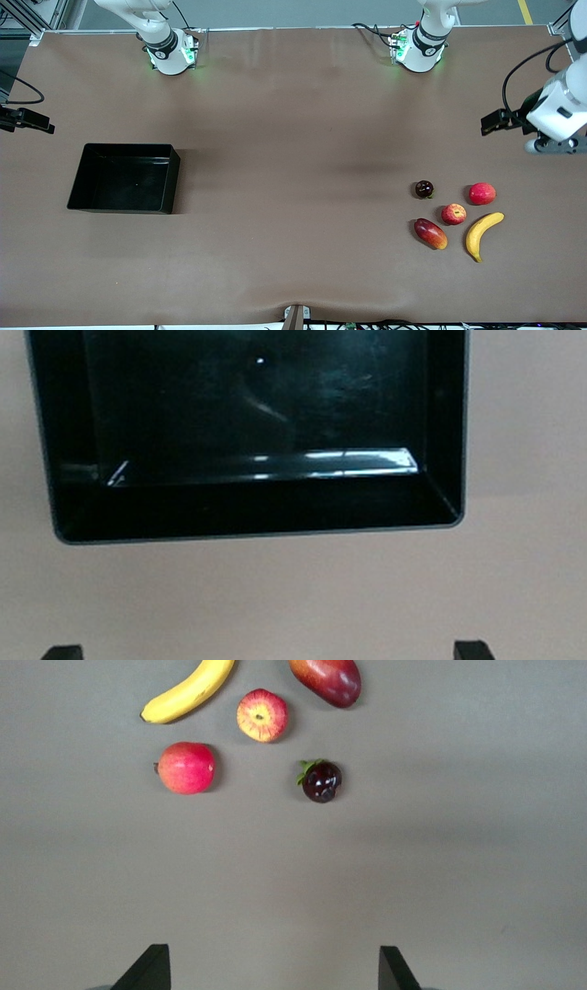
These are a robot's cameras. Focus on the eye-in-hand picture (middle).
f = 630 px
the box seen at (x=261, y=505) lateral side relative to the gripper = left
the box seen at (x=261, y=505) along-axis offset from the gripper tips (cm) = 37.0
